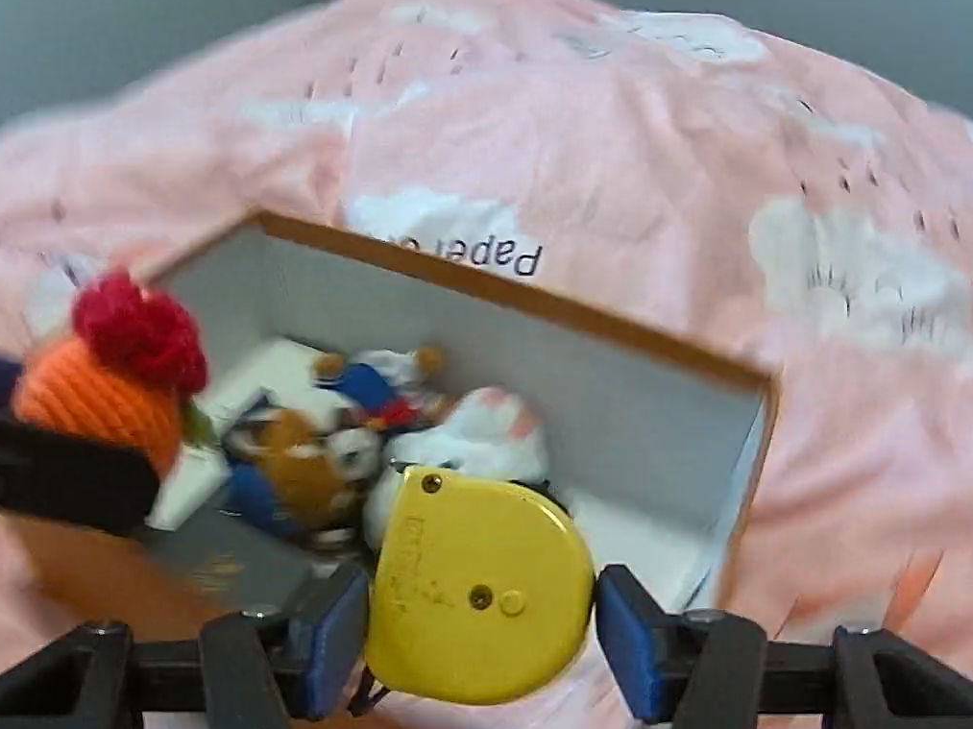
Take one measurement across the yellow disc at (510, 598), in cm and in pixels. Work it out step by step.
Real span ≈ 3.8 cm
Endpoints: (376, 571), (589, 615)
Span in pixels = √((589 − 376)² + (615 − 571)²) = 217 px
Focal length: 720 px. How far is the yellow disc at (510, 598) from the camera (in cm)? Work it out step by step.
Distance from the camera = focal length × real span ÷ span in pixels = 720 × 3.8 ÷ 217 = 12.6 cm
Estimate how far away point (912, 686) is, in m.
0.072
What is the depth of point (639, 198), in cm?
47.9
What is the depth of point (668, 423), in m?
0.345
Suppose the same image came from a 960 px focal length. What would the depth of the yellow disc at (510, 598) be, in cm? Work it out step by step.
Distance from the camera = focal length × real span ÷ span in pixels = 960 × 3.8 ÷ 217 = 16.8 cm
